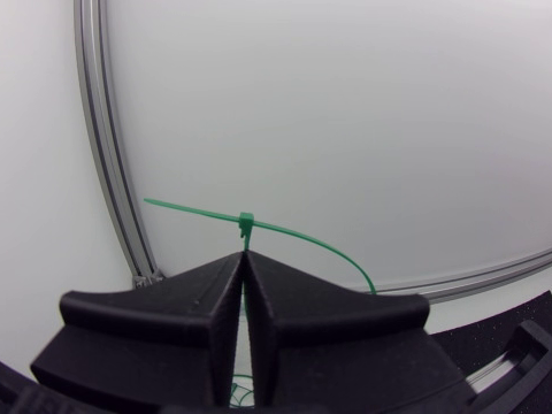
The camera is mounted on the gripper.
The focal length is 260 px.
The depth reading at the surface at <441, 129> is 33.7 cm.
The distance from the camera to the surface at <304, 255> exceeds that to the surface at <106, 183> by 10.8 cm.
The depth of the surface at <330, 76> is 31.3 cm.
